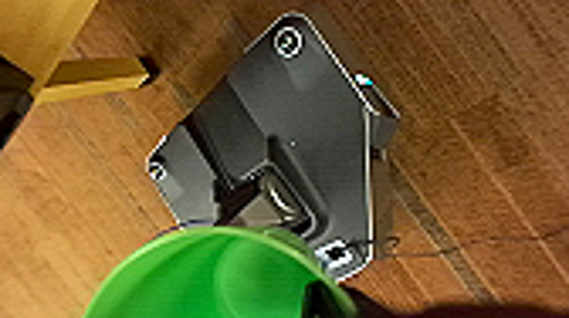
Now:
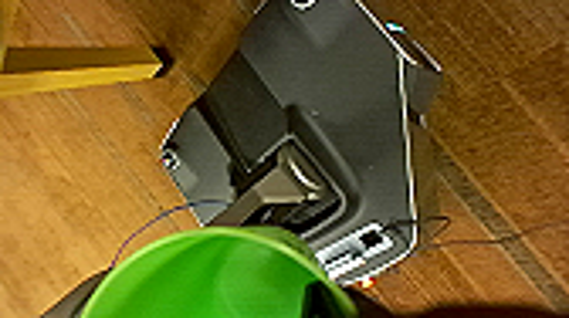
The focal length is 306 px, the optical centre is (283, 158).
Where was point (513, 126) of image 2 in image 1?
[456, 157]
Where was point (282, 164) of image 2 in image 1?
[263, 190]
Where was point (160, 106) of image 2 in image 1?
[144, 112]
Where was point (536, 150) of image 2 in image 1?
[473, 178]
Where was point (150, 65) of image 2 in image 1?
[137, 76]
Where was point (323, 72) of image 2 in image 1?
[301, 113]
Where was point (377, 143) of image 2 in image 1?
[343, 176]
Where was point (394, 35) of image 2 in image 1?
[363, 89]
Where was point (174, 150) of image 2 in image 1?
[161, 163]
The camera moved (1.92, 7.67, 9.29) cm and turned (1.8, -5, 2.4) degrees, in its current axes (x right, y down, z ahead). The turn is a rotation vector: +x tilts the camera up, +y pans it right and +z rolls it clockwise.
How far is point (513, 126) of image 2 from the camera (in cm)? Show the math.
Match in image 1: (456, 157)
Lens distortion: small
Corrected for the turn = (456, 157) rotated by (-1.8, 5, -2.4) degrees = (493, 159)
Shift in y = 159 - 126 = 33 px
Pixels from centre = 159 - 158 = 1 px
Depth = (focal length * move down - pixels from centre * move ahead) / shift = (306 * 7.67 - 1 * 9.29) / 33 = (2347.02 - 9.29) / 33 = 2337.73 / 33 = 70.8 cm
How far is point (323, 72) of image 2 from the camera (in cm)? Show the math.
Match in image 1: (301, 113)
Lens distortion: small
Corrected for the turn = (301, 113) rotated by (-1.8, 5, -2.4) degrees = (326, 121)
Shift in y = 121 - 72 = 49 px
Pixels from centre = 121 - 158 = -37 px
Depth = (focal length * move down - pixels from centre * move ahead) / shift = (306 * 7.67 - (-37) * 9.29) / 49 = (2347.02 - (-343.73)) / 49 = 2690.75 / 49 = 54.9 cm
